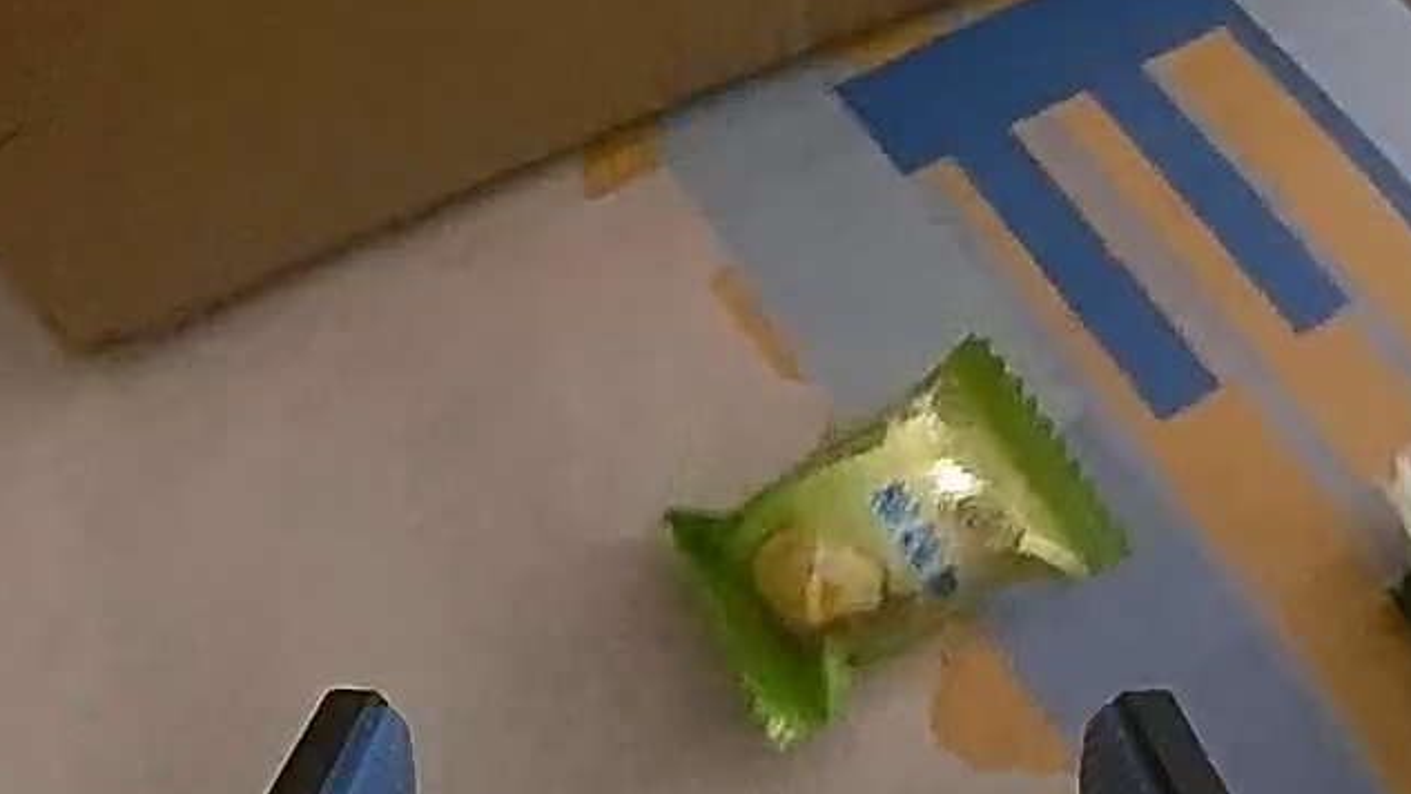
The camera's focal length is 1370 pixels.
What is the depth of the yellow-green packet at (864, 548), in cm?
14.6
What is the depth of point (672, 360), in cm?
16.3
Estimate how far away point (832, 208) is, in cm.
17.2
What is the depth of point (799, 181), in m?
0.174
